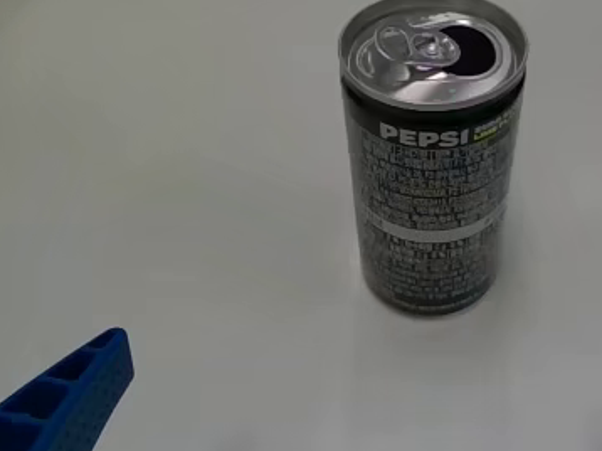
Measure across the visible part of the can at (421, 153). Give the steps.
Physical size: about 4.7 cm
Edge pixels: (350, 153), (512, 153)
Size in the image = 512 - 350 = 162 px
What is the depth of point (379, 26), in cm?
19.1
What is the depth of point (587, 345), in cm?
23.1
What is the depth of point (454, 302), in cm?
23.6
